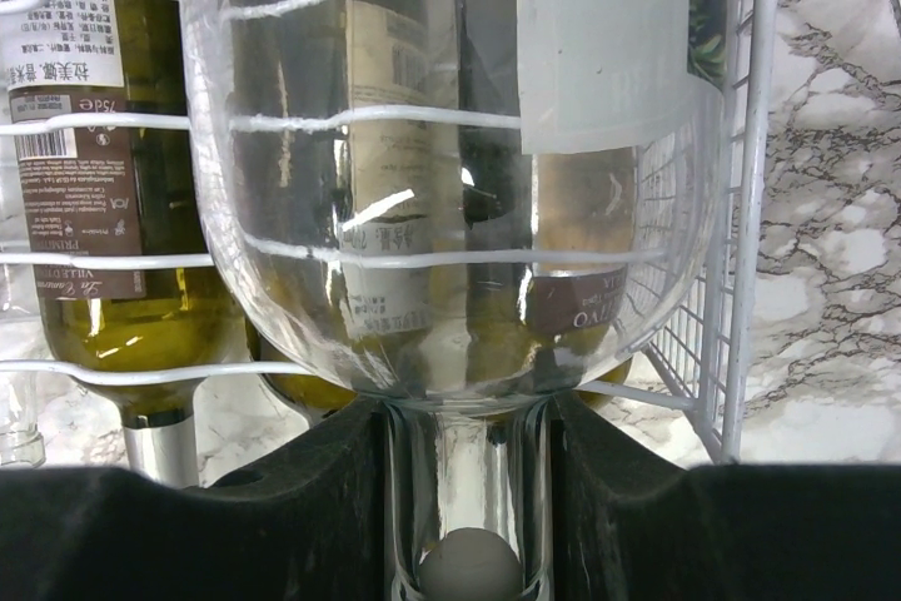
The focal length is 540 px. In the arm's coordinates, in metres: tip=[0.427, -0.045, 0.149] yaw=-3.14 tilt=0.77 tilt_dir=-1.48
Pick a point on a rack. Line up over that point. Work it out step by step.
Rack: pixel (686, 359)
Going straight down, the gripper lands at: (477, 372)
Error right in the image: about 0.086 m
Error up in the image: about -0.021 m (measured in the arm's xy plane; from this camera angle, the point appears above the landing spot)
Image right, in the arm's axes = (cos(yaw), sin(yaw)) = (cos(-3.14), sin(-3.14)) = (-1.000, -0.002)
Image up, in the arm's axes = (-sin(yaw), cos(yaw)) = (0.002, -1.000)
Move = error right * image right + error up * image up = 0.086 * (-1.000, -0.002) + (-0.021) * (0.002, -1.000) = (-0.086, 0.021) m
New position = tip + move = (0.427, -0.045) + (-0.086, 0.021) = (0.341, -0.024) m
Distance to move = sqrt((-0.086)^2 + 0.021^2) = 0.089 m
Lined up already (within 0.02 m)? 0.089 >= 0.02, so no
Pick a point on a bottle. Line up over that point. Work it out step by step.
Bottle: pixel (93, 61)
Going straight down, the gripper lands at: (477, 372)
Error right in the image: about -0.147 m
Error up in the image: about 0.104 m
Image right, in the arm's axes = (cos(yaw), sin(yaw)) = (cos(-3.14), sin(-3.14)) = (-1.000, -0.002)
Image up, in the arm's axes = (-sin(yaw), cos(yaw)) = (0.002, -1.000)
Move = error right * image right + error up * image up = -0.147 * (-1.000, -0.002) + 0.104 * (0.002, -1.000) = (0.147, -0.104) m
New position = tip + move = (0.427, -0.045) + (0.147, -0.104) = (0.574, -0.149) m
Distance to move = sqrt(0.147^2 + (-0.104)^2) = 0.180 m
Lined up already (within 0.02 m)? 0.180 >= 0.02, so no
